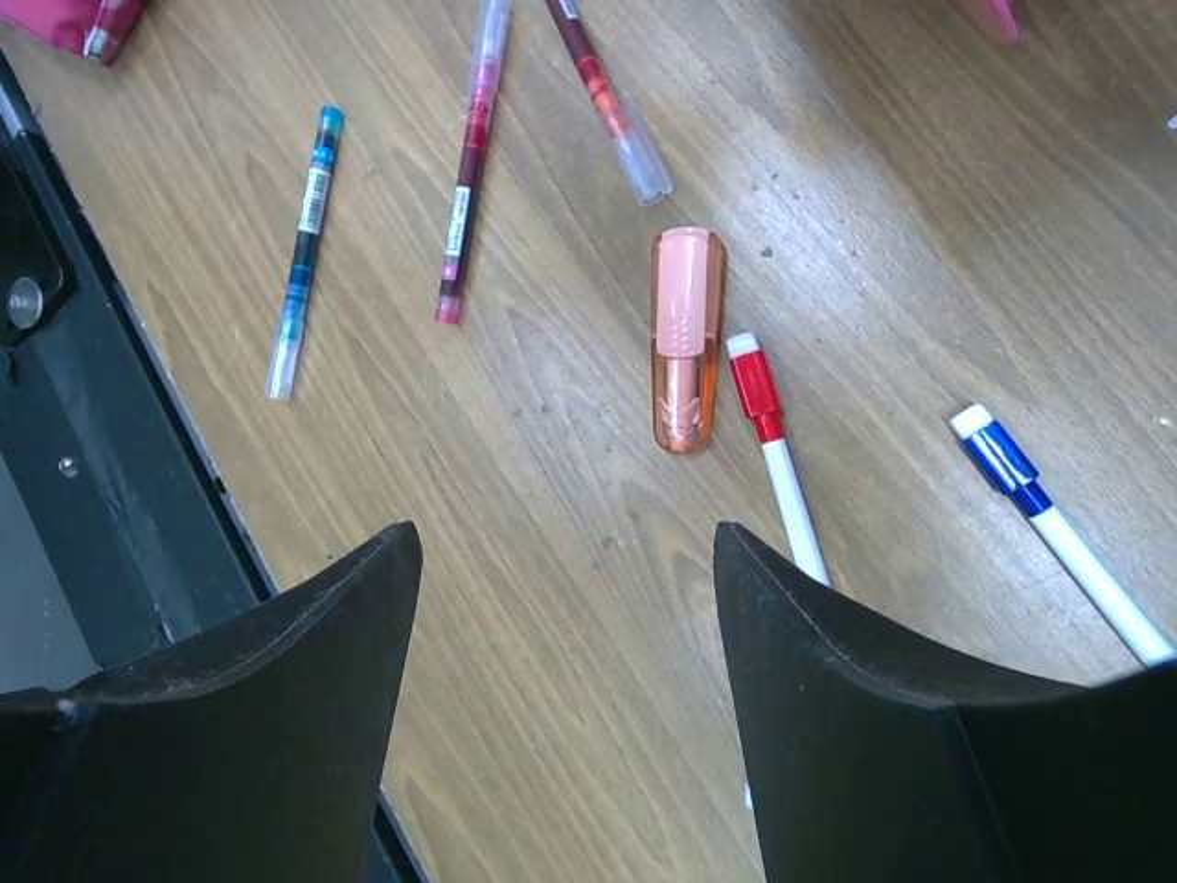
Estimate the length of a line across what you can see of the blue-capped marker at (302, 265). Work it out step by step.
Actual size ≈ 14.1 cm
Opposite edges: (277, 397), (334, 107)
Size in pixels = √((334 − 277)² + (397 − 107)²) = 296 px
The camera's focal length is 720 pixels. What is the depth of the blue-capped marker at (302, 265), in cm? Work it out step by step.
Depth = focal length × actual size / size in pixels = 720 × 14.1 / 296 = 34.3 cm
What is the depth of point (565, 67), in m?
0.303
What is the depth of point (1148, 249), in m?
0.231
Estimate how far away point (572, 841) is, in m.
0.306
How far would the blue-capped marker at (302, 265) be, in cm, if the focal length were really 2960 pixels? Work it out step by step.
Depth = focal length × actual size / size in pixels = 2960 × 14.1 / 296 = 141.0 cm
